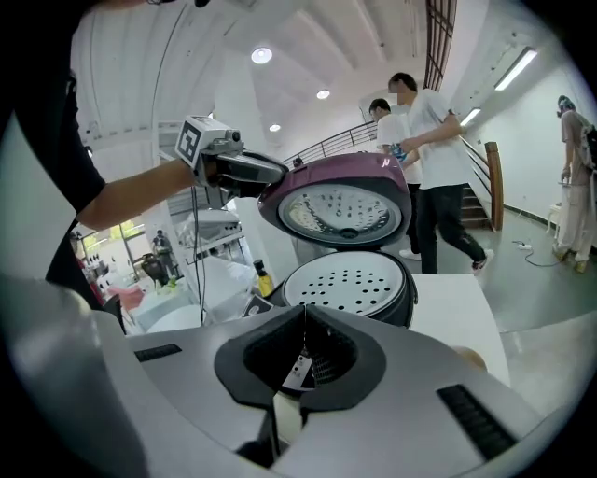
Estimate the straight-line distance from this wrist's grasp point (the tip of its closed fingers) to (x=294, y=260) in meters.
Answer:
0.99

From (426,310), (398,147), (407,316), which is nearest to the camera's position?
(407,316)

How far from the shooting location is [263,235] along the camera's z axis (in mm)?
910

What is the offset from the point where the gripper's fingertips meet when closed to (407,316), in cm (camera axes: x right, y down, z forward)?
(14.7, 5.6, 4.8)

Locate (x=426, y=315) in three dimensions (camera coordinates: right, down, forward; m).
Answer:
(0.334, 0.213, 0.286)

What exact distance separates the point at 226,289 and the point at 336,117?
761.5cm

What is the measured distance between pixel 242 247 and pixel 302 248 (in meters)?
1.84

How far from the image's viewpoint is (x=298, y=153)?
6.56 m

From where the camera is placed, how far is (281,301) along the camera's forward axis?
24.5 centimetres

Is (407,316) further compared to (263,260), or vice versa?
(263,260)

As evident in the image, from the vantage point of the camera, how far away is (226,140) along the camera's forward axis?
0.18m

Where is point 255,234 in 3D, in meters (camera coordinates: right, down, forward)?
(-0.331, -0.020, 0.895)

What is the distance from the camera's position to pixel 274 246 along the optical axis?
3.177 ft

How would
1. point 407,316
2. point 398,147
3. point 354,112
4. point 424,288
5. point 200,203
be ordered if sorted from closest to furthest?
1. point 407,316
2. point 424,288
3. point 398,147
4. point 200,203
5. point 354,112

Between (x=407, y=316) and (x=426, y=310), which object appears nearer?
(x=407, y=316)

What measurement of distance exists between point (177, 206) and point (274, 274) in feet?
3.65

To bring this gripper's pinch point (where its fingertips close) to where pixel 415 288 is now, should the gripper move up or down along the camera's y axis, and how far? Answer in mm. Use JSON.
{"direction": "down", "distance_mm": 33}

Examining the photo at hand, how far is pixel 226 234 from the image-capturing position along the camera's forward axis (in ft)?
3.17

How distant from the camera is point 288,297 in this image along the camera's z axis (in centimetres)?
25.0

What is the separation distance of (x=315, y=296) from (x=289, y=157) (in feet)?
26.45

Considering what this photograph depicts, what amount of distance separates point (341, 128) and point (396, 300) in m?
7.43

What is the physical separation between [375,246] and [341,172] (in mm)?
256

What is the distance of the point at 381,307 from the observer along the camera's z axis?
0.537 ft

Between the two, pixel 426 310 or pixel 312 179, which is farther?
pixel 426 310

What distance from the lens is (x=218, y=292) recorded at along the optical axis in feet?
3.32

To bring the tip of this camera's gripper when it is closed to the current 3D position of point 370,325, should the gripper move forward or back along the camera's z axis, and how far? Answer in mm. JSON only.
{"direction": "back", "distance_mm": 33}

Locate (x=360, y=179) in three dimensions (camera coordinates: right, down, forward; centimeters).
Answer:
(6.6, -7.0, 15.6)
